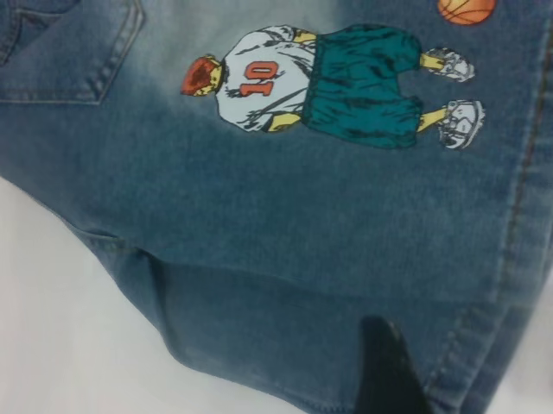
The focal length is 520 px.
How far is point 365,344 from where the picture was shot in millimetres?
113

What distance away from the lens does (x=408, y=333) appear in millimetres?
260

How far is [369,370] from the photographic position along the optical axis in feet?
0.328
